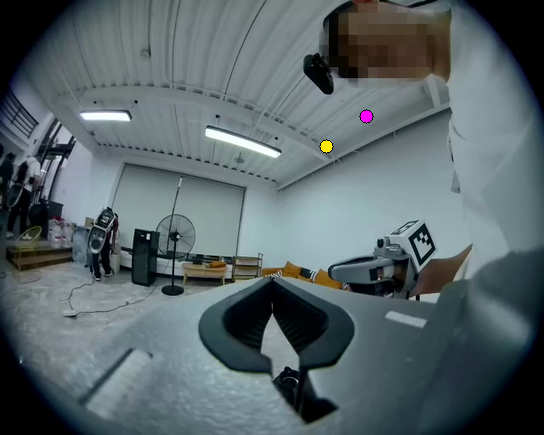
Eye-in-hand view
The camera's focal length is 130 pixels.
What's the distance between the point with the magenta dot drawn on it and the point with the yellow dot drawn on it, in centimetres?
88 centimeters or so.
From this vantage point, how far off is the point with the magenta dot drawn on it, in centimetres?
About 129 centimeters.
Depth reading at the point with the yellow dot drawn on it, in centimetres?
Approximately 210 centimeters.
